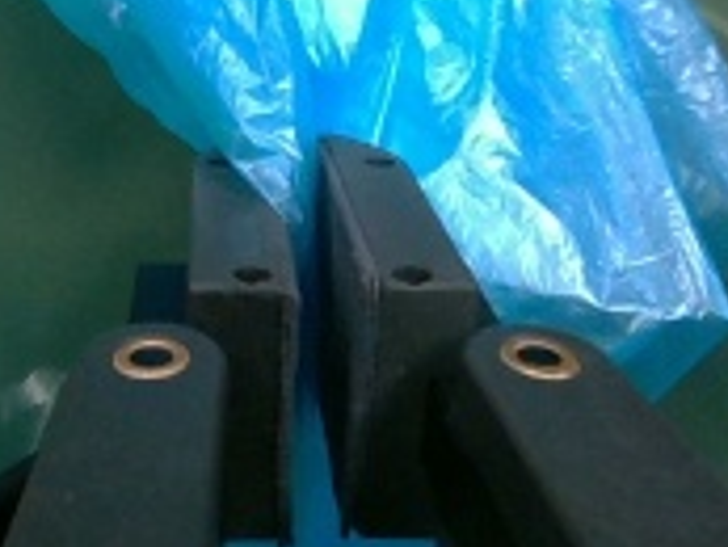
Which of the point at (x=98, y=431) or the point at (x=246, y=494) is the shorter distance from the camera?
Between the point at (x=246, y=494) and the point at (x=98, y=431), the nearer to the camera turns out to be the point at (x=98, y=431).
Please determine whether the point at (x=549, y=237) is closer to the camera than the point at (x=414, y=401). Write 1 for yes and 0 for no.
0
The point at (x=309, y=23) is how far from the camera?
The distance between the camera and the point at (x=309, y=23) comes out to 11.9 cm.
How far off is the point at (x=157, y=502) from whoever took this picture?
Judging by eye, the point at (x=157, y=502) is 5.6 cm from the camera.
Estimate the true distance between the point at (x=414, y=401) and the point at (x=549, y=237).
As the crow flies, the point at (x=414, y=401) to the point at (x=549, y=237) is 4.3 cm.
